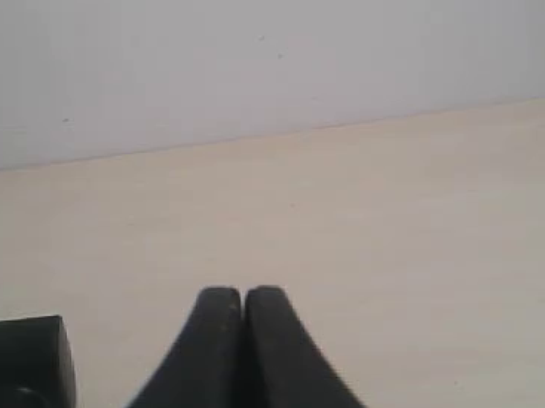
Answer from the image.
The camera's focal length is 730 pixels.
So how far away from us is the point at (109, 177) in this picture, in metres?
0.661 m

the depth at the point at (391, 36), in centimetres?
65.8 cm

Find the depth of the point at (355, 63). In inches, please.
26.4 in

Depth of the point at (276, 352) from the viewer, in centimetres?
9.6 cm

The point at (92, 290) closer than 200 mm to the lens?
no

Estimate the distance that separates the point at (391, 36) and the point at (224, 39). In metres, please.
0.151 m

